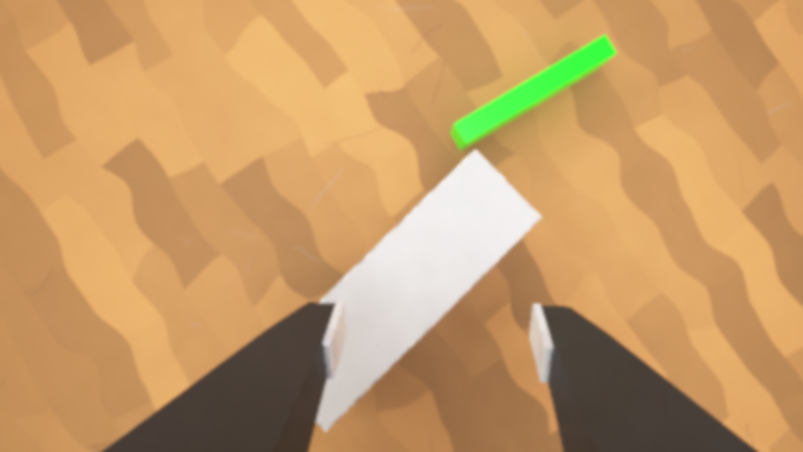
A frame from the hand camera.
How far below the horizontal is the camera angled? 88°
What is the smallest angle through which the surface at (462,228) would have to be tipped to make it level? 0°
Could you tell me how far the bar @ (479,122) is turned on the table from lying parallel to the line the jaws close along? 32°
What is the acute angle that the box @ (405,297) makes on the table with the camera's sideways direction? 44°
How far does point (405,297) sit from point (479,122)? 2.7 in
